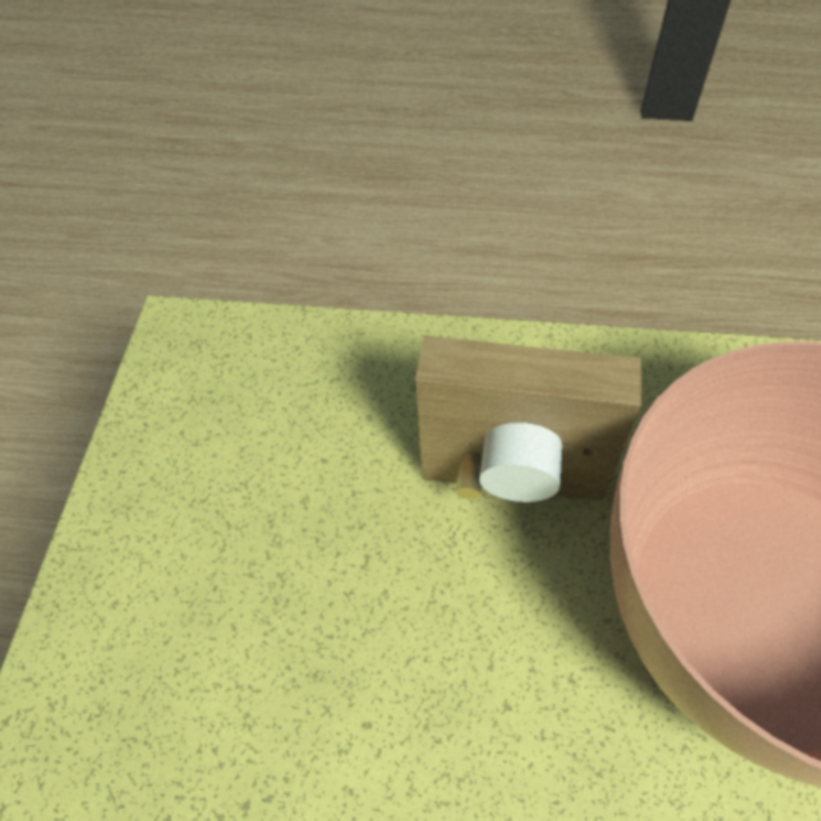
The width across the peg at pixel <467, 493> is 1.7 centimeters.
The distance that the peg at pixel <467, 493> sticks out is 2.7 centimeters.
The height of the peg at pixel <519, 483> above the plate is 2.9 centimeters.
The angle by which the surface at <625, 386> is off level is 0 deg.
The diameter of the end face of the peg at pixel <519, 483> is 5.0 centimeters.
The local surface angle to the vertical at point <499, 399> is 0 deg.
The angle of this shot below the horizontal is 58 deg.
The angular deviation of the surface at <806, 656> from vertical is 90 deg.
